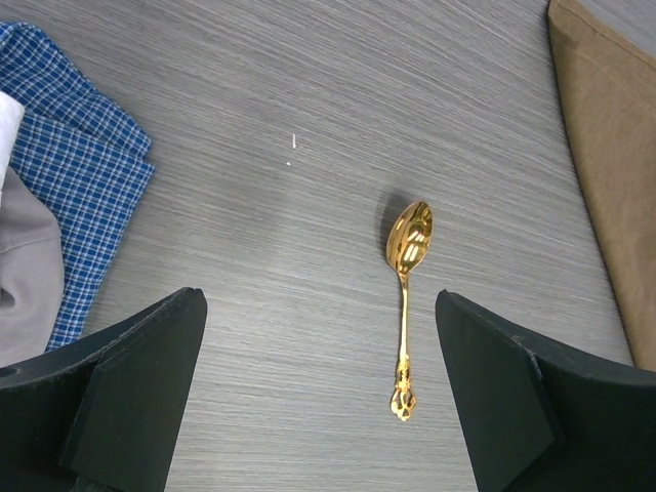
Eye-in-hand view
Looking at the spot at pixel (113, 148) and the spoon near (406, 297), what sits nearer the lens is the spot at pixel (113, 148).
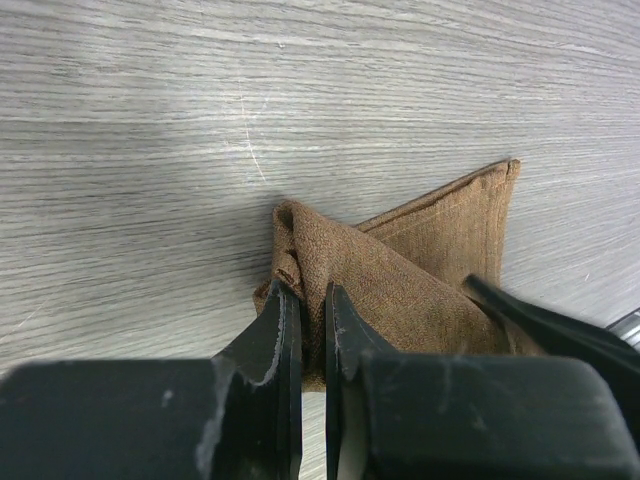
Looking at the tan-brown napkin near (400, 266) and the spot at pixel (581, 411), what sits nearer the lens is the spot at pixel (581, 411).
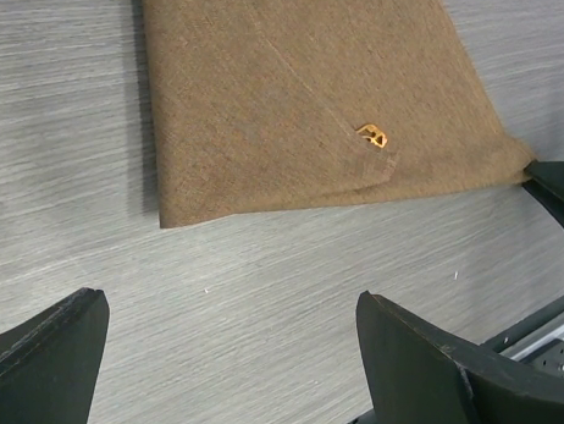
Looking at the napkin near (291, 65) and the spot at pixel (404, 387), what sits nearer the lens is the spot at pixel (404, 387).
